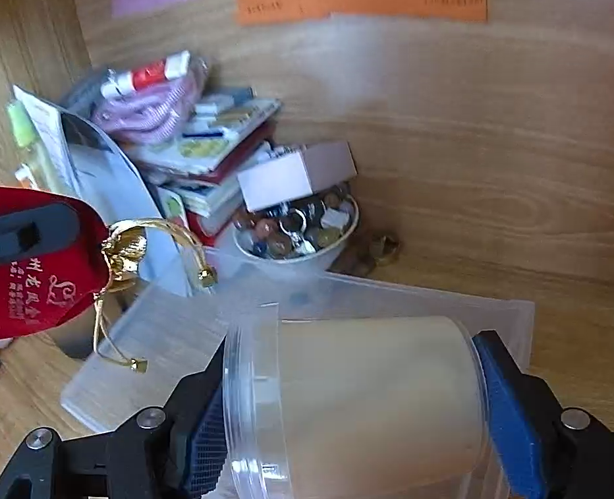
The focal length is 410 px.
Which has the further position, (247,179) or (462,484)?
(247,179)

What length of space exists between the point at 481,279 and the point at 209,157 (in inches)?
9.69

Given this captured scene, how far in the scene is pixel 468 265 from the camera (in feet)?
1.142

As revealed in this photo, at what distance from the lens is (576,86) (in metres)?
0.216

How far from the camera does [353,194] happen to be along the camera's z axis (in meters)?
0.373

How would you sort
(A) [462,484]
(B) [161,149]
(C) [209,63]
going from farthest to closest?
1. (C) [209,63]
2. (B) [161,149]
3. (A) [462,484]

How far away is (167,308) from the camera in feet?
1.220

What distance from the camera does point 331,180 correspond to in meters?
0.318

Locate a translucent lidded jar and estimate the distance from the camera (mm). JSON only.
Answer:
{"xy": [360, 406], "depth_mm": 87}

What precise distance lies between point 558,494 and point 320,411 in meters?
0.053

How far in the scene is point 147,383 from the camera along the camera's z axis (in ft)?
1.002

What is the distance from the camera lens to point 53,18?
368 mm

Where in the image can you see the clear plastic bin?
(433, 308)

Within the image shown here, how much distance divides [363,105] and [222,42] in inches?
5.89

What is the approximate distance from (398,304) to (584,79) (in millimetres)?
199

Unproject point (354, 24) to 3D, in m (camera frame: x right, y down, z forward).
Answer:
(0.031, -0.169, 0.272)

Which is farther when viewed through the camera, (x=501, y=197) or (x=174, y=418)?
(x=501, y=197)

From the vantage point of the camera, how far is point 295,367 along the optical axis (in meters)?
0.092

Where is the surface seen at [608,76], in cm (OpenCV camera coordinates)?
(19.6, -11.6, 19.8)
